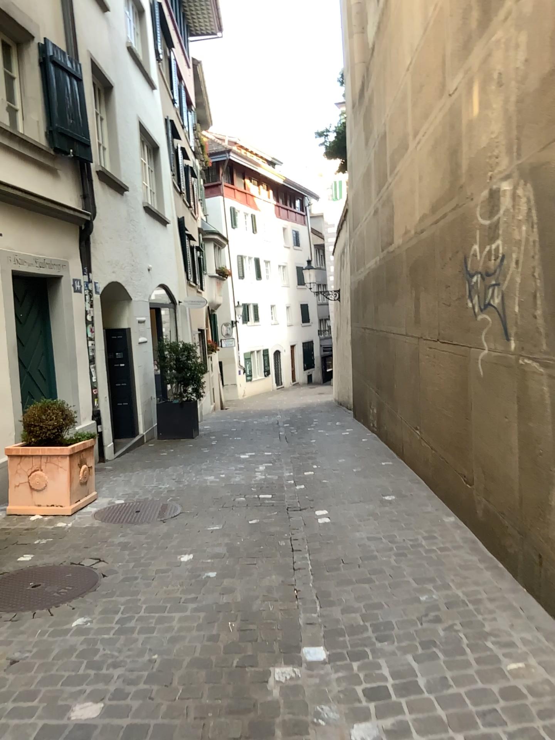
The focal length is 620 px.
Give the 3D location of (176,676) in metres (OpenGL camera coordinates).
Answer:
(-0.39, -1.24, -2.44)

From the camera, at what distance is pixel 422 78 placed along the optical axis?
4918mm

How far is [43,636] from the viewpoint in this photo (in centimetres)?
284

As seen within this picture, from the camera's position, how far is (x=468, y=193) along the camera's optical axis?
3.70 m

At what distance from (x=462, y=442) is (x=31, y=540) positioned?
3016 mm

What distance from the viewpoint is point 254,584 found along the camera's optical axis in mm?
3354

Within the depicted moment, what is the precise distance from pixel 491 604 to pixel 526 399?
3.19ft

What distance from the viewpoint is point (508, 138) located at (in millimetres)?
2936

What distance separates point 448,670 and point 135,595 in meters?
1.66

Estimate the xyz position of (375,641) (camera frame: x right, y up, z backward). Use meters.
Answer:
(0.43, -1.20, -2.65)

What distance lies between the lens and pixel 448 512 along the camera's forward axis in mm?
4461

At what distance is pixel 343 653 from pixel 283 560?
44.9 inches

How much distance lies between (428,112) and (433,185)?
0.58m

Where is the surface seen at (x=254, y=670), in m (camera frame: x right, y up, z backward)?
(-0.09, -1.23, -2.46)

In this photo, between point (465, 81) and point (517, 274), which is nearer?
point (517, 274)

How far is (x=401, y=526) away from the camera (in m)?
4.19

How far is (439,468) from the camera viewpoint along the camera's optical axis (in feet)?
15.7

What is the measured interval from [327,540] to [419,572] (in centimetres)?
79

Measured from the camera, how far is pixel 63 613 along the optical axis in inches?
121
